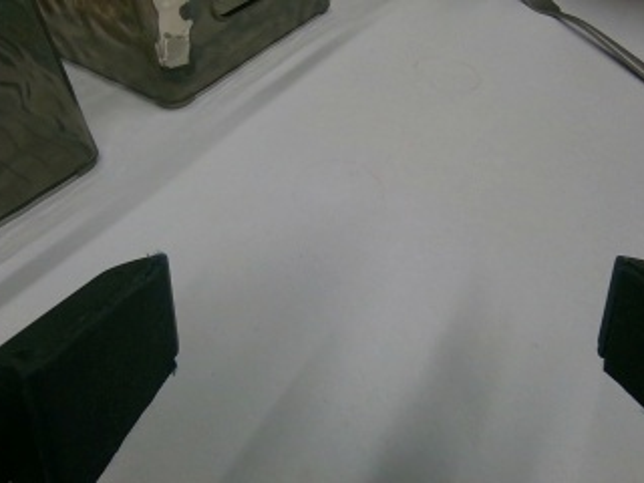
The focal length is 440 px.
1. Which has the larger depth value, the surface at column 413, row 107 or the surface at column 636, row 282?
surface at column 413, row 107
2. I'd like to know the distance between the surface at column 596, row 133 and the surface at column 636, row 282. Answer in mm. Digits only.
193
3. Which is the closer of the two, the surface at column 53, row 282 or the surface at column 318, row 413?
surface at column 318, row 413
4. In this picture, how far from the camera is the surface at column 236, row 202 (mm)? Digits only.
184
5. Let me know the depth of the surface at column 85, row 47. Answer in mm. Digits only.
220
